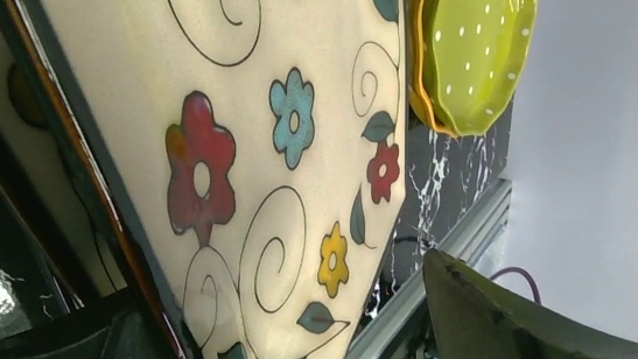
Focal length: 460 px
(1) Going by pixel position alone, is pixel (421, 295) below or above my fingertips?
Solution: In the photo, pixel (421, 295) is below the fingertips.
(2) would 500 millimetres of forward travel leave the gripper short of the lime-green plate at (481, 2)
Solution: No.
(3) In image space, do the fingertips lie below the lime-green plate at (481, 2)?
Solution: Yes.
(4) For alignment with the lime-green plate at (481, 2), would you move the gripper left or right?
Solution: My answer: right.
